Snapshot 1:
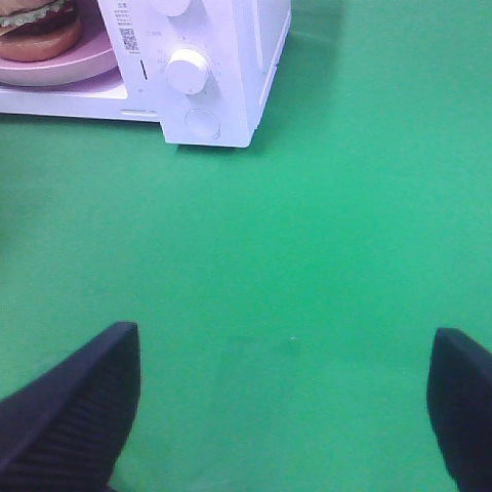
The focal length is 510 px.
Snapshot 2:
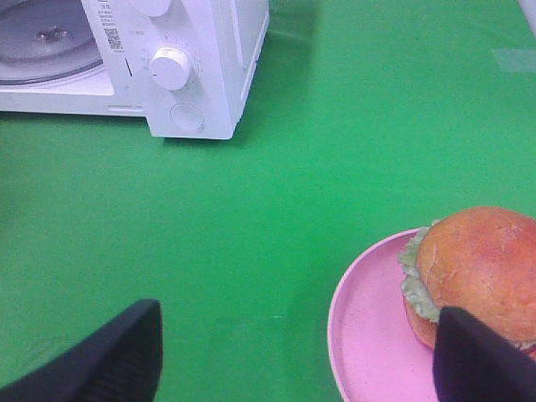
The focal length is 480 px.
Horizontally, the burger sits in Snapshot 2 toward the right.
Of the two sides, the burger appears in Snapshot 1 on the left.
